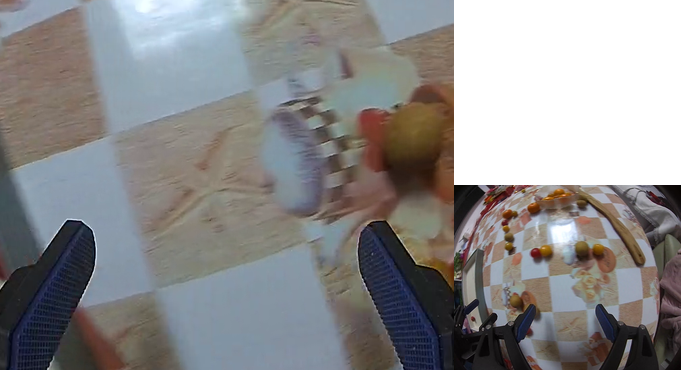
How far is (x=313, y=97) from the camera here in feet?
0.544

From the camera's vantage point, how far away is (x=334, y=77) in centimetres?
16.6

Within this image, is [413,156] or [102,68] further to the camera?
[102,68]

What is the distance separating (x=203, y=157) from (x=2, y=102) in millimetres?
99

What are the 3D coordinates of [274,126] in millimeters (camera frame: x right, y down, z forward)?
(19, -23, 166)

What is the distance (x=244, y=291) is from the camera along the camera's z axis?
0.530 feet

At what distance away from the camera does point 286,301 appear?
0.161 metres

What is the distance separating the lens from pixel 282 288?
0.161 m

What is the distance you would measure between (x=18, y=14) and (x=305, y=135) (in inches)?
5.88

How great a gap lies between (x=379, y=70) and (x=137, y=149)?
0.108 metres

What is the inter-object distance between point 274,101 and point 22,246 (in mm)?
117

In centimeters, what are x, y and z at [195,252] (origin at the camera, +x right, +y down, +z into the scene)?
(-1.2, 2.7, 16.3)

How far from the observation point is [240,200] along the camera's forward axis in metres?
0.164

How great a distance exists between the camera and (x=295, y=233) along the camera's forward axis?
0.162 meters

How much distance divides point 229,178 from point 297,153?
0.029m

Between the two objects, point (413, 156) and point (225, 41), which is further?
point (225, 41)

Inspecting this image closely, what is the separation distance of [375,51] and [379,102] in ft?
0.075

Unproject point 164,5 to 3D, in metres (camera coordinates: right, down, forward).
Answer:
(-0.028, -0.079, 0.171)

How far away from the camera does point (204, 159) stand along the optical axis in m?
0.166

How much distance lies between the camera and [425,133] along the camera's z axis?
143 mm
